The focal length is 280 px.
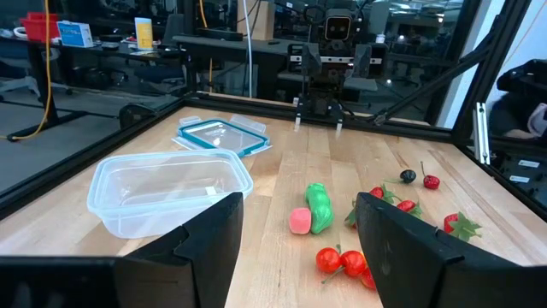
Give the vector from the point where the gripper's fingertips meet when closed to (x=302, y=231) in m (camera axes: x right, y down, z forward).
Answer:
(0.022, 0.070, 0.221)

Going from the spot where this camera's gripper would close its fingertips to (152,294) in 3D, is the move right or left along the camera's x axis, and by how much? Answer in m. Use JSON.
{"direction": "left", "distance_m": 0.029}

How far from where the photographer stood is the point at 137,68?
2948 mm

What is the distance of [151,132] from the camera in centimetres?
55.9

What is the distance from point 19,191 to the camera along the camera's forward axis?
32.9 cm

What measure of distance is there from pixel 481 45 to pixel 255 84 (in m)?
0.687

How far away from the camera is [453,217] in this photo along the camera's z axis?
1.167ft

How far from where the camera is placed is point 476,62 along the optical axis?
0.627m

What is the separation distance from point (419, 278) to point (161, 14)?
10.964ft

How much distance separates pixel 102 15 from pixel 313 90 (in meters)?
3.066

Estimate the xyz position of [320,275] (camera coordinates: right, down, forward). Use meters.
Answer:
(0.045, 0.122, 0.283)

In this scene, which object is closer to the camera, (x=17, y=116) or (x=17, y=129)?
(x=17, y=129)

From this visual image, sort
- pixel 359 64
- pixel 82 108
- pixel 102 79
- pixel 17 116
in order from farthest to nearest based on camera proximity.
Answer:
pixel 102 79 → pixel 82 108 → pixel 17 116 → pixel 359 64

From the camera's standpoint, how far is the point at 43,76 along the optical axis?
2.276 m

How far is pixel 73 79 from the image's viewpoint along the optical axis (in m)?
3.423

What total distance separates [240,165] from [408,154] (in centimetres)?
41.3

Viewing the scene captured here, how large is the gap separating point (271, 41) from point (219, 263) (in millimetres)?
1243

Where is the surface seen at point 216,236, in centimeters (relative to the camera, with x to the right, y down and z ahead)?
(-1.5, 2.1, 7.1)

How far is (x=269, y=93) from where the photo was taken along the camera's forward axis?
104.8cm

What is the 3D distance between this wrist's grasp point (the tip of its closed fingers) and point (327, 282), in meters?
0.202

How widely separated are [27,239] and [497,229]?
1.902 ft

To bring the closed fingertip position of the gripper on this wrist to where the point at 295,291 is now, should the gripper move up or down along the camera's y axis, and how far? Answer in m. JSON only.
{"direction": "down", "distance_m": 0.109}

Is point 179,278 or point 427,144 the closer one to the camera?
point 179,278

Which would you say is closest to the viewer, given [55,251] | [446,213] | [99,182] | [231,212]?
[231,212]

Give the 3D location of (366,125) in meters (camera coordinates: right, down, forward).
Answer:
(0.233, -0.082, 0.714)

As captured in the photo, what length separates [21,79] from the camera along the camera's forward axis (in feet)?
9.631
